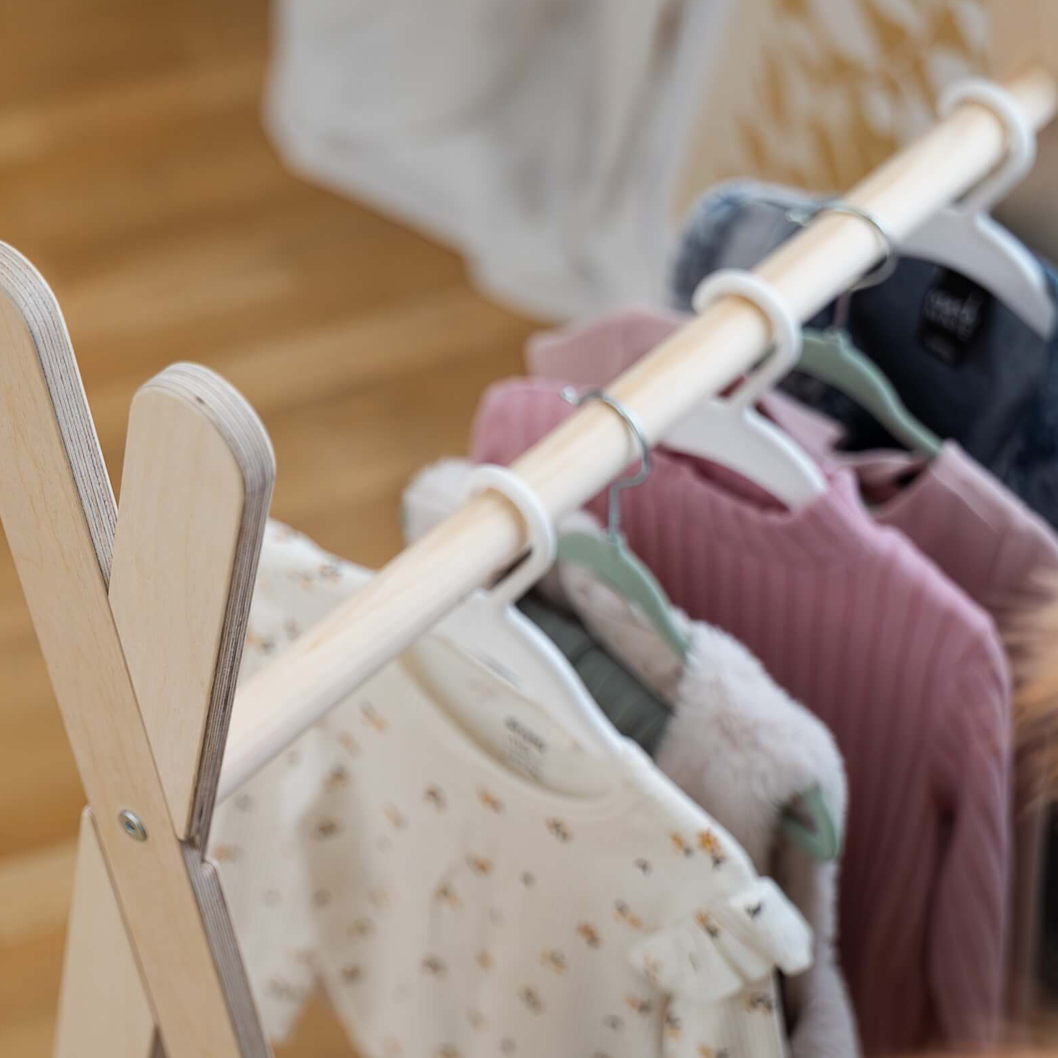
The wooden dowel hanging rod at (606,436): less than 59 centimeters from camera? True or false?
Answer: False
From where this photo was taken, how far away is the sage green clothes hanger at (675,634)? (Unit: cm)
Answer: 133.0 centimeters
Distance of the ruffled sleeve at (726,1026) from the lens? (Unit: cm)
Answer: 131.8 centimeters
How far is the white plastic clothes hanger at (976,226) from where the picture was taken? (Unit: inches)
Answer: 56.3 inches
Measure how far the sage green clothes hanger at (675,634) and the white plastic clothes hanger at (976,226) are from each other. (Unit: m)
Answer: 0.272 meters
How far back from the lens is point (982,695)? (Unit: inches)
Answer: 52.6 inches
